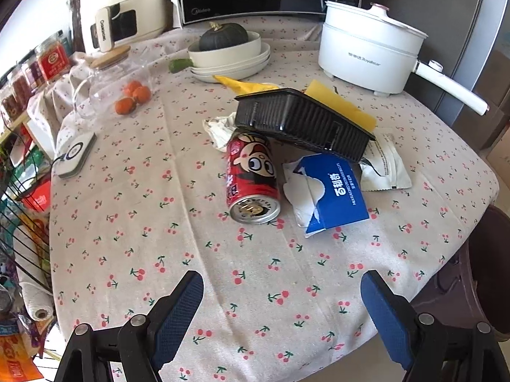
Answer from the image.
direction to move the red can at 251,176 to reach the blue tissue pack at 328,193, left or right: right
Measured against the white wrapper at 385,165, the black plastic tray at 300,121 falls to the left in the image.
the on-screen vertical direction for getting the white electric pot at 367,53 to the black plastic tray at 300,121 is down
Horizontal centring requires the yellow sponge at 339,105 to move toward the left.
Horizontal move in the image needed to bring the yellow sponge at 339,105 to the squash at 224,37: left.
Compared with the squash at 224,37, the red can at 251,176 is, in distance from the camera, closer.
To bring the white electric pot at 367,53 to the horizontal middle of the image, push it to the left.
